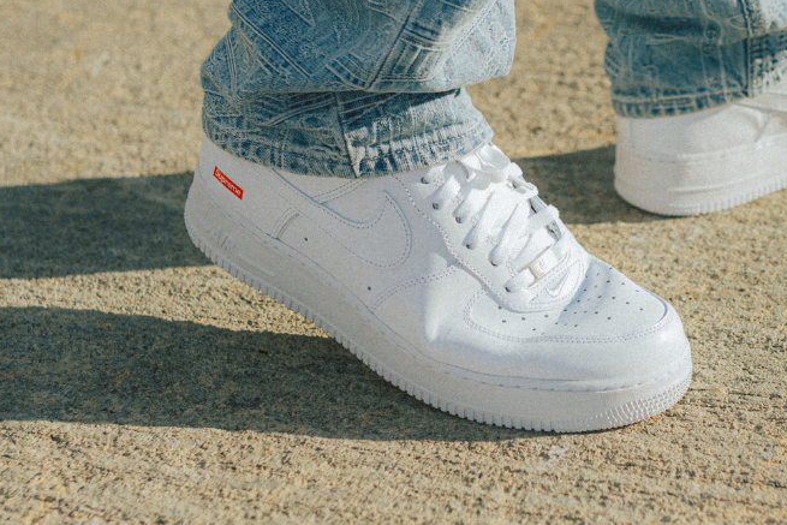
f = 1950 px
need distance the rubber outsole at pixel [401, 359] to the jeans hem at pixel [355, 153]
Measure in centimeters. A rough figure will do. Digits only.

12

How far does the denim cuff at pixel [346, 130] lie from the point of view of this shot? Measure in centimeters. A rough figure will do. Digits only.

104

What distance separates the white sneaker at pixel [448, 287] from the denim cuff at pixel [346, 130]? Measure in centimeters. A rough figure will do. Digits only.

10

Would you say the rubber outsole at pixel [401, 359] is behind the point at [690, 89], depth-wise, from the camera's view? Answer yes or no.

no

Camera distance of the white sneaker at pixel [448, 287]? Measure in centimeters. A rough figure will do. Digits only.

105

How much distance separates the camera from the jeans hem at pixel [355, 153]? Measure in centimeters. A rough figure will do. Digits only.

105

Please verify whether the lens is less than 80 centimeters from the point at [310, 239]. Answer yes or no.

no

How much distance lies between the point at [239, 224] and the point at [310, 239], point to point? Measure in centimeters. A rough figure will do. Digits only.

5

